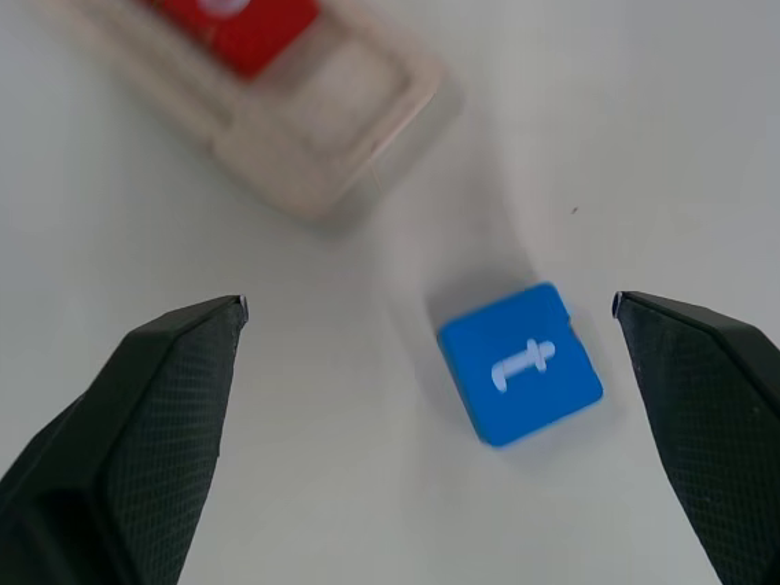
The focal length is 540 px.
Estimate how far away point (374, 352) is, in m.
0.14
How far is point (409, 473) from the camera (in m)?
0.14
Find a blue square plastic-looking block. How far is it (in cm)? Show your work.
Position in the image: (519, 364)
Edges: (458, 392), (577, 337)
Size in pixels = √((577 - 458)² + (392 - 337)²) = 131 px
Physical size ≈ 3.2 cm
Depth = focal length × physical size / size in pixels = 540 × 3.2 / 131 = 13.2 cm
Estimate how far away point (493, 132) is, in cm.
15.4
